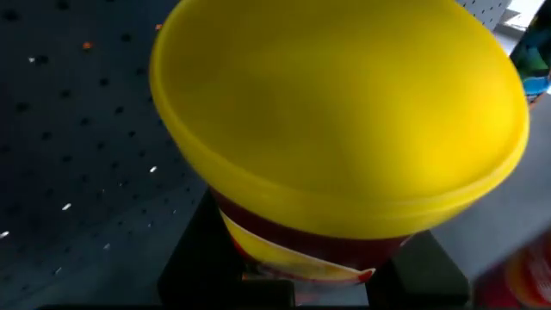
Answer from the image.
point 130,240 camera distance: 31.1 cm
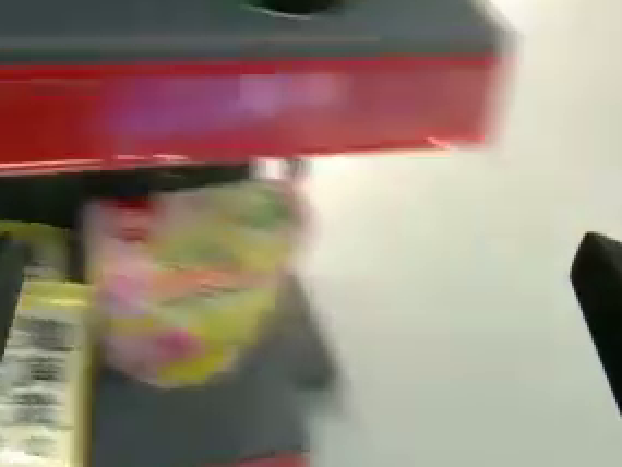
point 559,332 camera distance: 151.7 cm
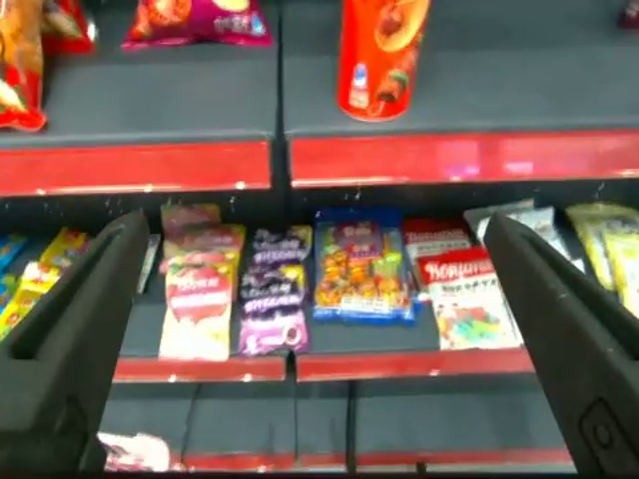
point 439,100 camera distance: 39.6 cm
